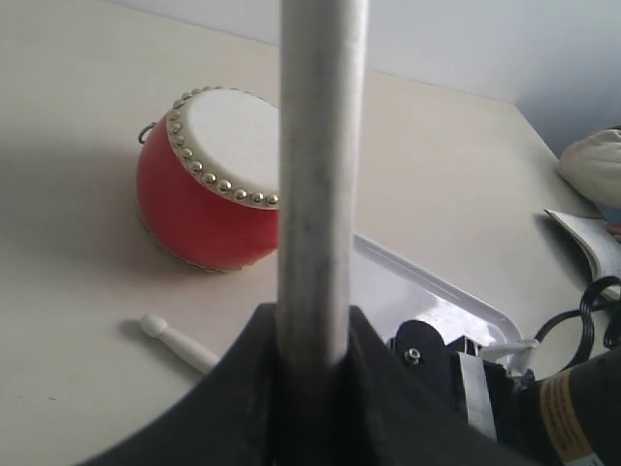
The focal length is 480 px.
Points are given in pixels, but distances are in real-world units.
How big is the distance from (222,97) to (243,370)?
314mm

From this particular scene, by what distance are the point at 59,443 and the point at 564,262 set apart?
0.659 m

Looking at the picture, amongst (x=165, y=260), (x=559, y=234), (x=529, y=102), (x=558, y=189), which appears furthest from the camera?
(x=529, y=102)

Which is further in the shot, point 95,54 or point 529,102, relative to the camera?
point 529,102

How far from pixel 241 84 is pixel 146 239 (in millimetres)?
275

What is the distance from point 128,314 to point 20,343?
6.6 centimetres

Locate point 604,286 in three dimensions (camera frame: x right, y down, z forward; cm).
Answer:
(39.5, 10.0, 64.4)

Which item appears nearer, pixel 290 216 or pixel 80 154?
pixel 290 216

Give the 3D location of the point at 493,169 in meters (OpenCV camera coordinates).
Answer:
(0.298, -0.068, 0.775)

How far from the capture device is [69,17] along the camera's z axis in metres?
0.515

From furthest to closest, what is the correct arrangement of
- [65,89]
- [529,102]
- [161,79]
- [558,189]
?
[529,102] → [558,189] → [161,79] → [65,89]

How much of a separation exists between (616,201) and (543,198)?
0.134 m

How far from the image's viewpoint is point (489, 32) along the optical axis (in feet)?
2.725

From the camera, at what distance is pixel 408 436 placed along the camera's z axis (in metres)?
0.065

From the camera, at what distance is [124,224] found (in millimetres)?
381

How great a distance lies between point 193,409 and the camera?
7.2 centimetres

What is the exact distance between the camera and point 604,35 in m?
0.940

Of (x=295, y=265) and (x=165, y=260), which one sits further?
(x=165, y=260)

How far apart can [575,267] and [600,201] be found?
21.8 cm

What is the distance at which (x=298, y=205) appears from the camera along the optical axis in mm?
78

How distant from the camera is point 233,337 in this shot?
1.196 ft

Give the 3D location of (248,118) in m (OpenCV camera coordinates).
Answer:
(-0.046, -0.071, 0.368)

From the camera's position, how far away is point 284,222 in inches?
3.18
